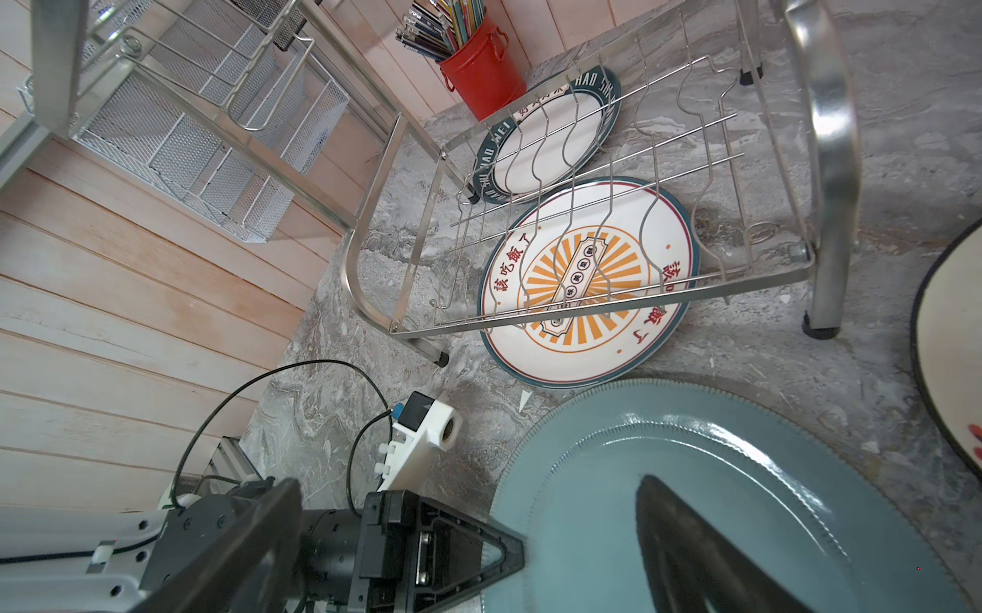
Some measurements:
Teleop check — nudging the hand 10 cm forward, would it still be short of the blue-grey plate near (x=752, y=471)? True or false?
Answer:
false
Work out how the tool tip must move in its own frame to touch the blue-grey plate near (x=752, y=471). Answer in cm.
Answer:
You'd move 16.3 cm right, 8.1 cm down and 7.0 cm forward.
